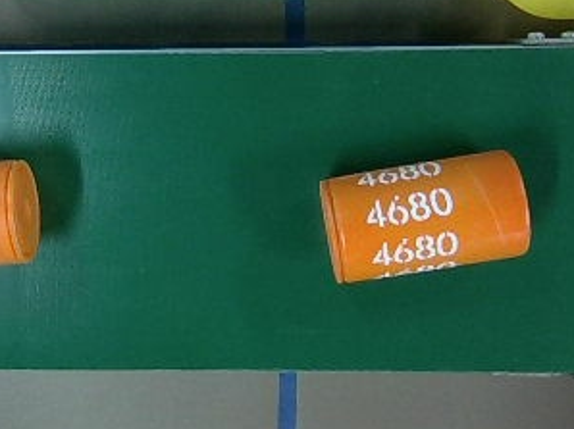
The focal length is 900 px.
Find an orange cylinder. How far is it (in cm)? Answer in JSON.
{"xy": [455, 212], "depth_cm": 37.7}
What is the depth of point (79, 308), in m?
0.422
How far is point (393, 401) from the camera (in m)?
0.496
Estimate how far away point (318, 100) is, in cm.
40.0
